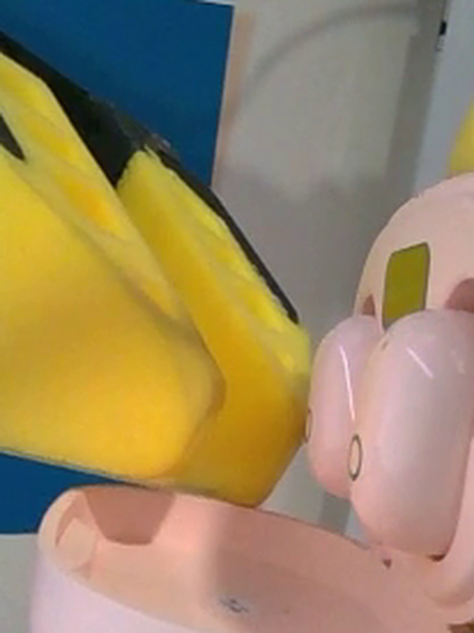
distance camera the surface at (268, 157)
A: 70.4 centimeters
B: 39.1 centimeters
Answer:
A: 70.4 centimeters
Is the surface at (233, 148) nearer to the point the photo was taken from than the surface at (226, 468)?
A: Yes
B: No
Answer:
B: No
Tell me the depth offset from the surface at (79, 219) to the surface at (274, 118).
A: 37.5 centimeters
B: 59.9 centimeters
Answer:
B: 59.9 centimeters
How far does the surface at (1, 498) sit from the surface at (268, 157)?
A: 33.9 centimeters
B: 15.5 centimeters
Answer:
A: 33.9 centimeters
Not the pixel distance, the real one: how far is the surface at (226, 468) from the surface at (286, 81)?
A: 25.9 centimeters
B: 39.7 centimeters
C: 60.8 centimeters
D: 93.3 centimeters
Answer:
C: 60.8 centimeters
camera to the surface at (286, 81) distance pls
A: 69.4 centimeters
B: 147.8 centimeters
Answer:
A: 69.4 centimeters
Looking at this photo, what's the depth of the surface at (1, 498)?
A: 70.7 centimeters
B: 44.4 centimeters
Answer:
A: 70.7 centimeters
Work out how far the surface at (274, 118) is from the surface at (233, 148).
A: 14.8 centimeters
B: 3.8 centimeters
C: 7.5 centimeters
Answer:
B: 3.8 centimeters
